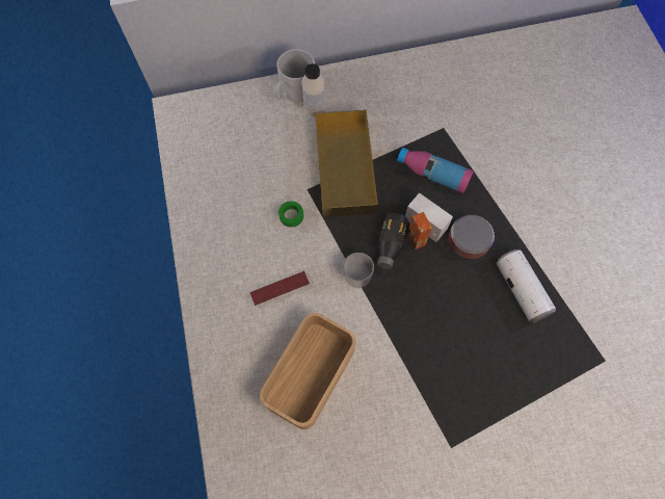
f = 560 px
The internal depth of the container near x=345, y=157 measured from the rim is 3.7 cm.
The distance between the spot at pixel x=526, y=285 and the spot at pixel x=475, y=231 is 14.2 cm.
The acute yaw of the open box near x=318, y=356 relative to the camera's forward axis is 30°.
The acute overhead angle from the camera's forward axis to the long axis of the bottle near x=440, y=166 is 63°.
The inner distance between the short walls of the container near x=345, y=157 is 22.2 cm.
